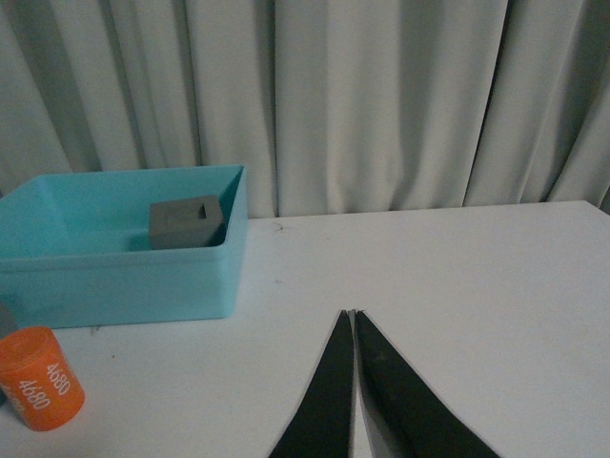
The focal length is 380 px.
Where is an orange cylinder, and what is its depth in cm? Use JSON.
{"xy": [39, 382], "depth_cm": 30.0}
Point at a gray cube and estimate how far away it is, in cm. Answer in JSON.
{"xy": [185, 223], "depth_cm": 46.2}
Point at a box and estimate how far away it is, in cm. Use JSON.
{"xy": [86, 285], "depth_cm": 39.7}
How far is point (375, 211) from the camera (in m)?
0.657
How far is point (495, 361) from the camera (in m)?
0.381
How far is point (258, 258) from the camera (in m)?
0.543
